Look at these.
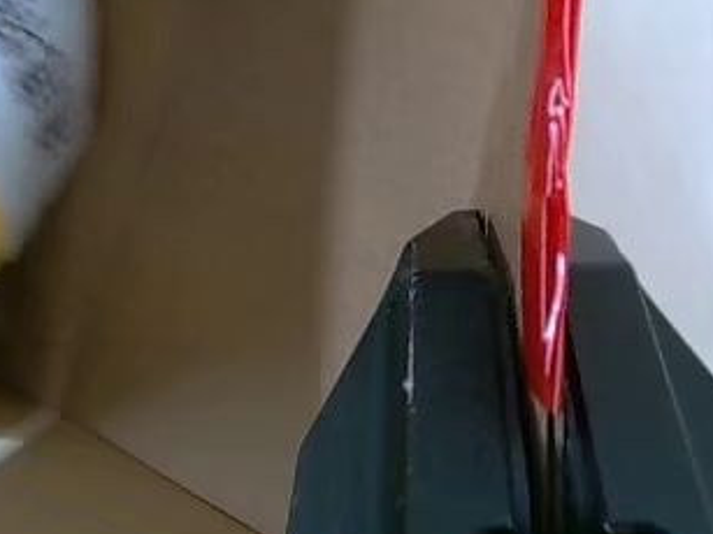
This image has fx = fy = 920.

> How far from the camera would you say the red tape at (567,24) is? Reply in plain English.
The red tape at (567,24) appears at a camera distance of 6.4 centimeters.
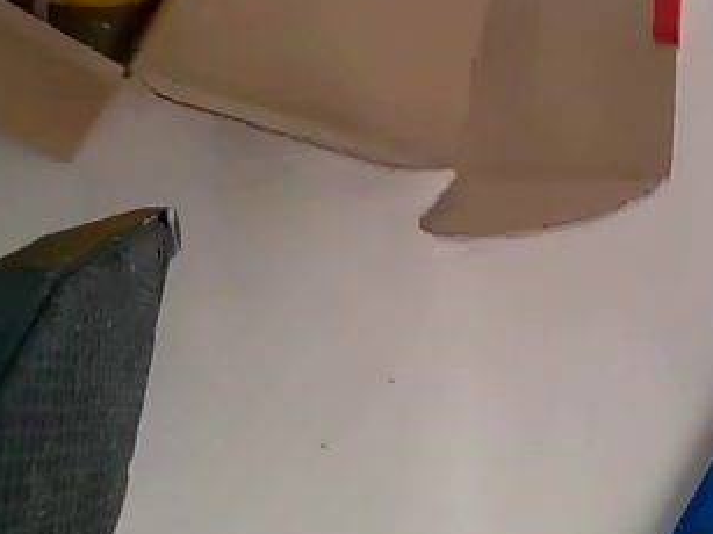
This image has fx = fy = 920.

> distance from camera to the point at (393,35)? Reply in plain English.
By my estimate, the point at (393,35) is 27.6 centimeters from the camera.
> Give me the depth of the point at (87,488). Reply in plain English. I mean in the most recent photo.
The camera sees the point at (87,488) at a depth of 8.2 centimeters.
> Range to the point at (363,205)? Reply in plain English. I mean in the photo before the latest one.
In camera coordinates, the point at (363,205) has a depth of 14.3 centimeters.
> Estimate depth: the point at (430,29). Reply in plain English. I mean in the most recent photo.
The z-distance from the camera to the point at (430,29) is 28.1 centimeters.
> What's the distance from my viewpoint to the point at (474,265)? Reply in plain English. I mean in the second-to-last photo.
Along the camera's viewing axis, the point at (474,265) is 7.6 centimeters out.
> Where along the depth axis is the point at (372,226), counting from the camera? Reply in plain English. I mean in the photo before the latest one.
The point at (372,226) appears at a camera distance of 14.1 centimeters.
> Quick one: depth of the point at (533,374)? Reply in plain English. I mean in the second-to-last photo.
The distance from the camera to the point at (533,374) comes out to 6.5 centimeters.
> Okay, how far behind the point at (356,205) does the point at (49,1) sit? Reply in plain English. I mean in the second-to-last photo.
Taking the point at (356,205) as the reference, the point at (49,1) is farther away by 2.3 centimeters.
